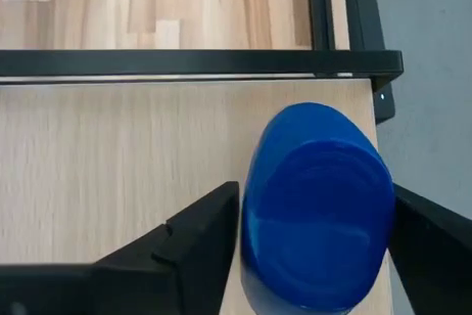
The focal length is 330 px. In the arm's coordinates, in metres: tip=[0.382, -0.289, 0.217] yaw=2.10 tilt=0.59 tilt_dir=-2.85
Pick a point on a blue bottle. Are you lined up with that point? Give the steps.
Blue bottle: at (314, 206)
Where the gripper would land: (313, 193)
Gap right in the picture: about -0.006 m
Gap up in the picture: about -0.005 m
Picture right, in the arm's axes = (cos(yaw), sin(yaw)) = (cos(2.10), sin(2.10)) = (-0.505, 0.863)
Picture up, in the arm's axes = (-sin(yaw), cos(yaw)) = (-0.863, -0.505)
Move = gap right * picture right + gap up * picture up = -0.006 * (-0.505, 0.863) + (-0.005) * (-0.863, -0.505) = (0.007, -0.003) m
Target = tip + move = (0.382, -0.289) + (0.007, -0.003) = (0.389, -0.292) m
Length of the move = sqrt(0.007^2 + (-0.003)^2) = 0.008 m
Lined up (within 0.02 m)? 0.008 < 0.02, so yes
